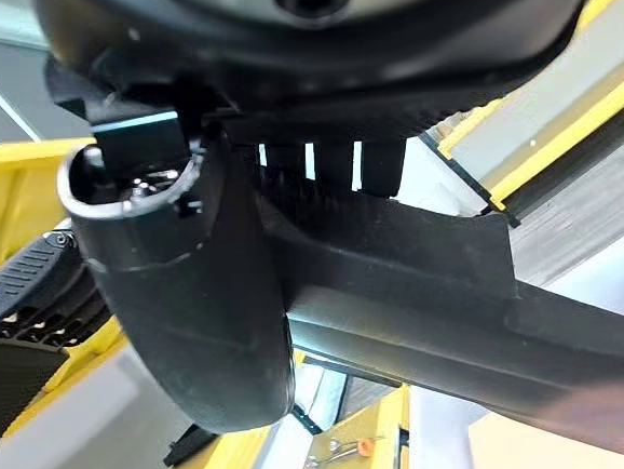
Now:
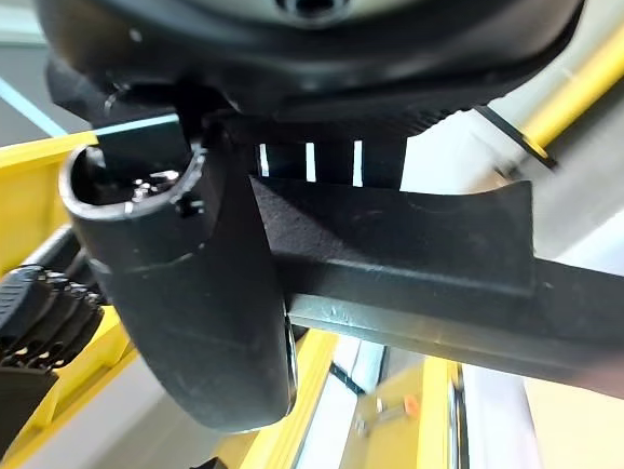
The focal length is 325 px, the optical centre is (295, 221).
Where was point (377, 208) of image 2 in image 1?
moved
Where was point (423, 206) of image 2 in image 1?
moved
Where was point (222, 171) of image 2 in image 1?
on the gripper
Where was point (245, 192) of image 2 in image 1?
on the gripper
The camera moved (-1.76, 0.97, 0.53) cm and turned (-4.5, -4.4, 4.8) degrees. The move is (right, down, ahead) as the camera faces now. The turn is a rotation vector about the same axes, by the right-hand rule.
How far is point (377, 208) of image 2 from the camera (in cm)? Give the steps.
Match in image 1: it moved, so can't triangulate
Depth ~ 9.1 cm
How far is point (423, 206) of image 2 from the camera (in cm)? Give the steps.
Match in image 1: it moved, so can't triangulate
Depth ~ 8.8 cm
